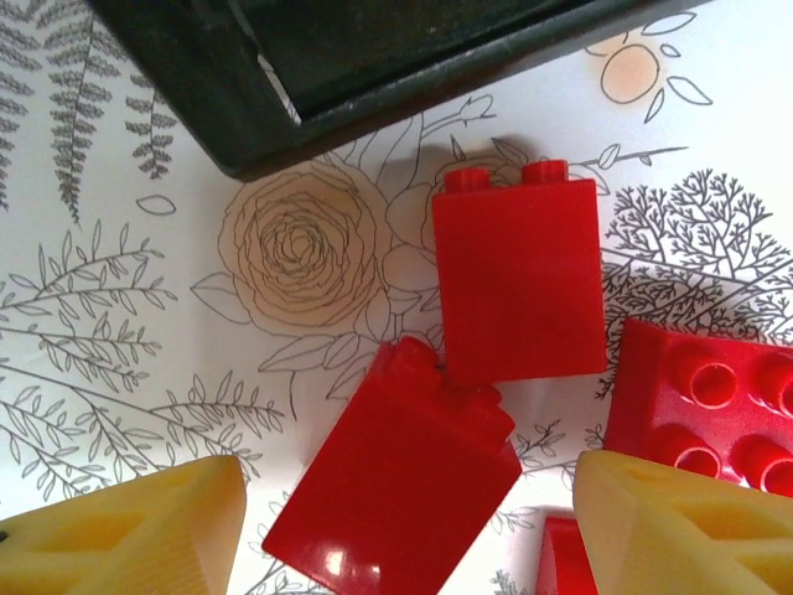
In the photo, does the black bin @ (248, 112) need to be moved right or left to come in line with the stationary gripper?
Answer:
Right.
quick one: in the image, would the red brick @ (390, 477) go down or up to get to the black bin @ (248, 112)?
Answer:
Up.
For a robot that picked up the black bin @ (248, 112), which way would it carry it to reach the red brick @ (390, 477), left or right in the frame?
Answer:
Right.
